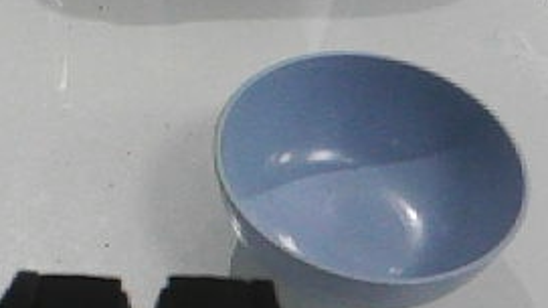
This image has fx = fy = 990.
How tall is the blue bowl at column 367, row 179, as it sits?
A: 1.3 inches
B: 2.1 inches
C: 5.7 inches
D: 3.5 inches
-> B
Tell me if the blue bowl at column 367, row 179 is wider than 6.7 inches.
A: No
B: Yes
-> A
